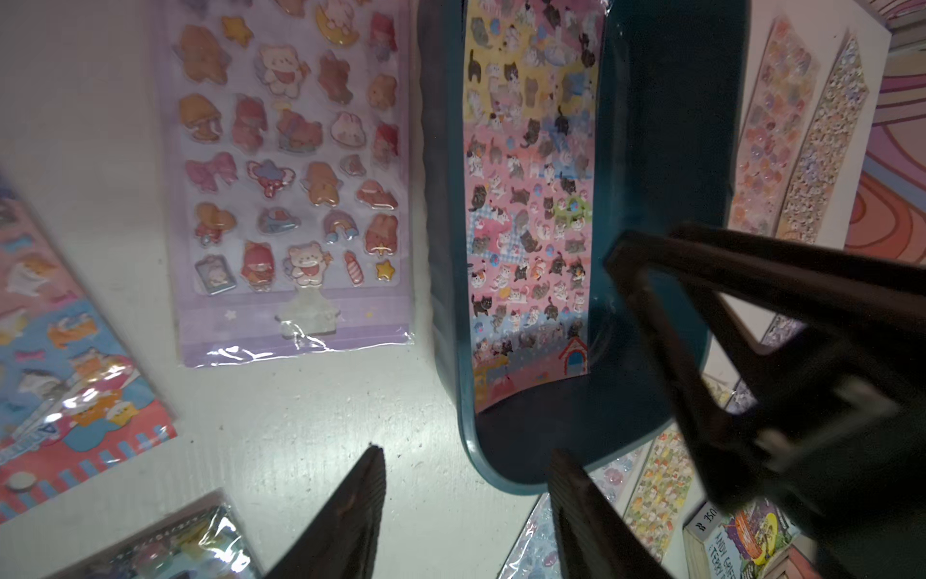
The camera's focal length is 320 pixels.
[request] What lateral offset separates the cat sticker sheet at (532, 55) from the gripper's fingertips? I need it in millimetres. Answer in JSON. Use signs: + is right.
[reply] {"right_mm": 38}
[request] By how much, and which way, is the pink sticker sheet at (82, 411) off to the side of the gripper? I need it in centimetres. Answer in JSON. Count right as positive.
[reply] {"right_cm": -14.6}
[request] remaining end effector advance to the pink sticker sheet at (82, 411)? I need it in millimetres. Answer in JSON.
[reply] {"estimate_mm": 28}
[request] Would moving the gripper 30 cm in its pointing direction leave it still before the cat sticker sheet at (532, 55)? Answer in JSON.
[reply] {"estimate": false}
